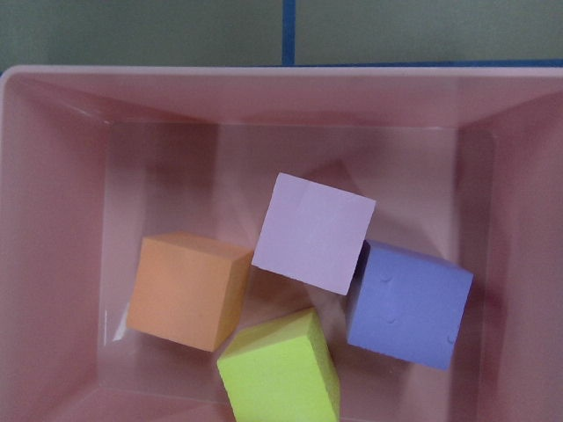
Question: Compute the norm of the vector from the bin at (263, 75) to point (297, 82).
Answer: About 0.8 inches.

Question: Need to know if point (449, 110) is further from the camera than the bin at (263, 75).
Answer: Yes

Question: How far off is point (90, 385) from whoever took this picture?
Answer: 13.3 inches from the camera.

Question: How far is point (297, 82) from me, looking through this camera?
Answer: 8.6 inches or so.

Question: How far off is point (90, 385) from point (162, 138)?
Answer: 8.4 inches or so.

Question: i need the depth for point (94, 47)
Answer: Depth: 13.5 inches.

